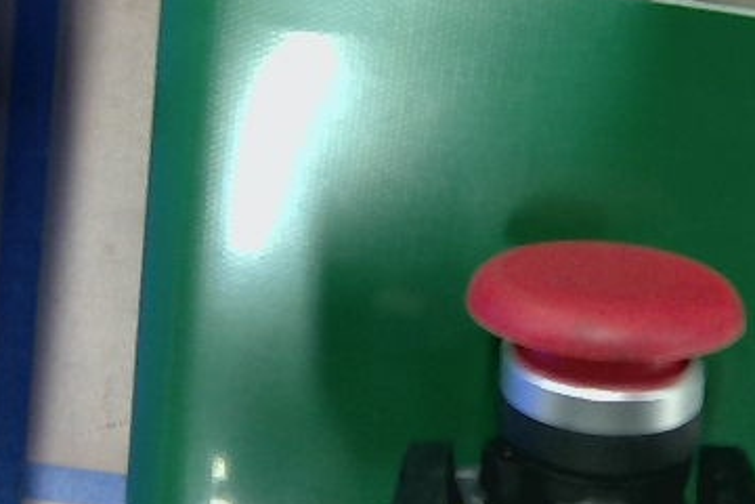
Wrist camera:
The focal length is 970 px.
Input: How long do you think the red button at (598, 313) is?
(A) 60 millimetres
(B) 28 millimetres
(C) 41 millimetres
Output: (C)
Input: How far back from the lens is the red button at (598, 313)?
(A) 230 millimetres
(B) 140 millimetres
(C) 377 millimetres
(D) 85 millimetres
Output: (B)
